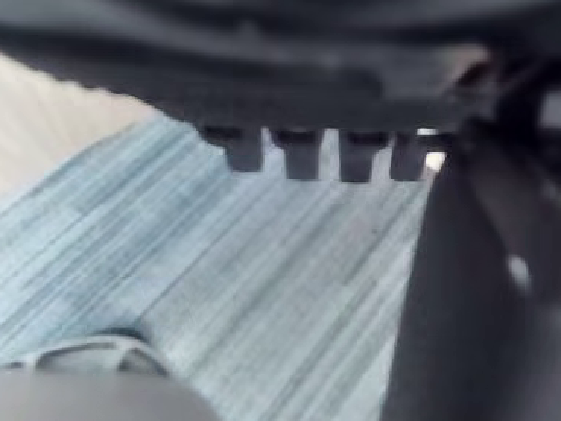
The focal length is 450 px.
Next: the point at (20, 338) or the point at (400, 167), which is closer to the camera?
The point at (400, 167).
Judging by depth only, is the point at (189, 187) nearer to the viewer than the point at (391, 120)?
No.
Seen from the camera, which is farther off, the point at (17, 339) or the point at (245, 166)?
The point at (17, 339).
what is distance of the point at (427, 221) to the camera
2.7 inches.
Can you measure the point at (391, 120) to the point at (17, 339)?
23.9 inches.
